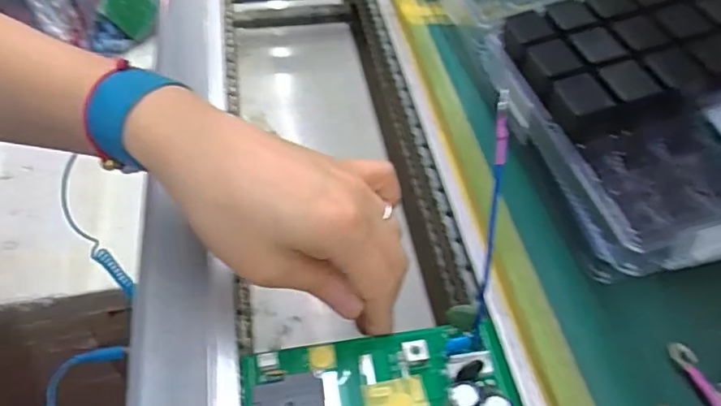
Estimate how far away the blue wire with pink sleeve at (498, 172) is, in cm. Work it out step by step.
Edges: (506, 88), (478, 342)
True size ≈ 11.8 cm
Size in pixels = sqrt((506 - 478)^2 + (342 - 88)^2) = 256 px
Focal length ≈ 570 px
Distance from the camera = focal length * true size / size in pixels = 570 * 11.8 / 256 = 26.3 cm
